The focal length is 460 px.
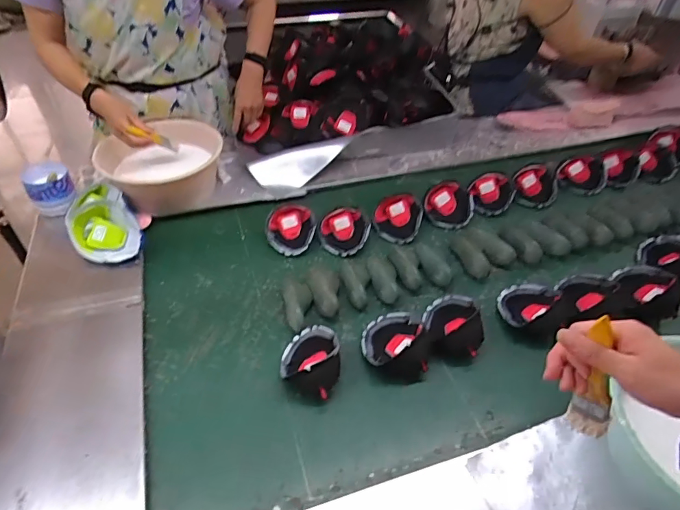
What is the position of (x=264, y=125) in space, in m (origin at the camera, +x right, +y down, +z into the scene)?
(-0.227, -0.393, 1.380)

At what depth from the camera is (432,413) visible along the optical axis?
2.632ft

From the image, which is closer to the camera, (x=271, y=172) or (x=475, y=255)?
(x=475, y=255)

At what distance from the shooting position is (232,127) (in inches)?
52.24

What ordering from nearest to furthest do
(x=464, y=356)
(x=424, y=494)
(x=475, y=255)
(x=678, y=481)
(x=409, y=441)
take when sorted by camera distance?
(x=678, y=481)
(x=424, y=494)
(x=409, y=441)
(x=464, y=356)
(x=475, y=255)

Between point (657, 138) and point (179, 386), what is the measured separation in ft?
5.059

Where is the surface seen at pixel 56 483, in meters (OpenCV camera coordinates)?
(-0.420, 0.339, 0.677)

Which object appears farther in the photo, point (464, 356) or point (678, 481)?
point (464, 356)

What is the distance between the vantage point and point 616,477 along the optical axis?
681 mm

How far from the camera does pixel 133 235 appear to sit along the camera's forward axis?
103.3 centimetres

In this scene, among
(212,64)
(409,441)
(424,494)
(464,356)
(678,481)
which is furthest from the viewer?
(212,64)

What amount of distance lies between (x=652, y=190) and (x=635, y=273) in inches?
17.01

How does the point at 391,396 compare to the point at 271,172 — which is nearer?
the point at 391,396

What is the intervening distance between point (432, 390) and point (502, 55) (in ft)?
3.897

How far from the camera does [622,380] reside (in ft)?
1.291

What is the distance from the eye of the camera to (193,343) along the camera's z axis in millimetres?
901

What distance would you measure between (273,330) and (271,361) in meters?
0.075

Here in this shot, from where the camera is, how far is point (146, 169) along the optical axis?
47.92 inches

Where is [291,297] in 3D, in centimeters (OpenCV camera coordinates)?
(-10.1, 8.8, 95.1)

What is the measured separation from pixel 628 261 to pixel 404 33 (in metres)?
0.972

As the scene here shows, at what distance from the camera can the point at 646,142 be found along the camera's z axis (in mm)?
1426

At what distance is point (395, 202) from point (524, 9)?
2.545 feet

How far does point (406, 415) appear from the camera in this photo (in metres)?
0.799
